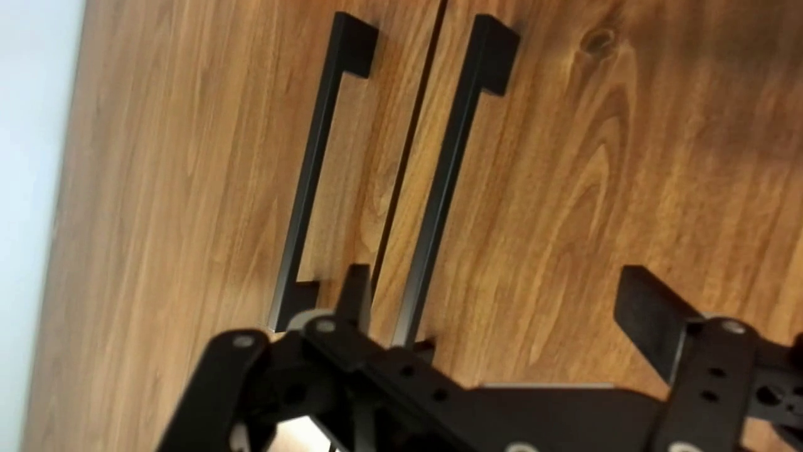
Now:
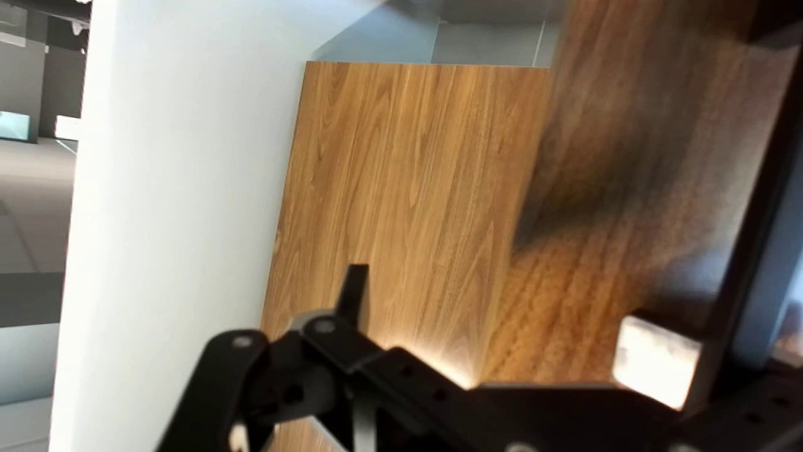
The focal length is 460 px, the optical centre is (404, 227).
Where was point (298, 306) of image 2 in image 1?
[74, 316]
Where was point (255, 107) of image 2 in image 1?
[1, 33]
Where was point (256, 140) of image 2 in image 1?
[9, 82]
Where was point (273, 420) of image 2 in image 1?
on the gripper
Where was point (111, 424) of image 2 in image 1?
out of view
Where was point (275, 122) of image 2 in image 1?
[41, 59]
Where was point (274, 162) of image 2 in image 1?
[45, 115]
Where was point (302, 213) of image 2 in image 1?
[80, 187]
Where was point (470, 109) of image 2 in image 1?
[255, 30]
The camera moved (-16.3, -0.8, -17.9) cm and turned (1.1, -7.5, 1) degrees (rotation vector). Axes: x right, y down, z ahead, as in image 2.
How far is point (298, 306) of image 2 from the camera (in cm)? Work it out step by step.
Same point in image 1: (74, 316)
Lens distortion: small
Without the rotation = (74, 316) rotated by (-1.1, 7.5, -1) degrees = (158, 323)
Disparity in x = 158 − 298 = -140 px
Pixels from centre = 158 − 404 = -246 px
Depth = (focal length × move right − pixels from centre × move ahead) / disparity = (460 × (-16.3) − (-246) × (-17.9)) / (-140) = (-7498 − 4403.4) / (-140) = -11901.4 / (-140) = 85.0 cm
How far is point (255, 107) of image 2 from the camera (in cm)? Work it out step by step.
Same point in image 1: (1, 33)
Lens distortion: small
Without the rotation = (1, 33) rotated by (-1.1, 7.5, -1) degrees = (97, 67)
Disparity in x = 97 − 255 = -158 px
Pixels from centre = 97 − 404 = -307 px
Depth = (focal length × move right − pixels from centre × move ahead) / disparity = (460 × (-16.3) − (-307) × (-17.9)) / (-158) = (-7498 − 5495.3) / (-158) = -12993.3 / (-158) = 82.2 cm
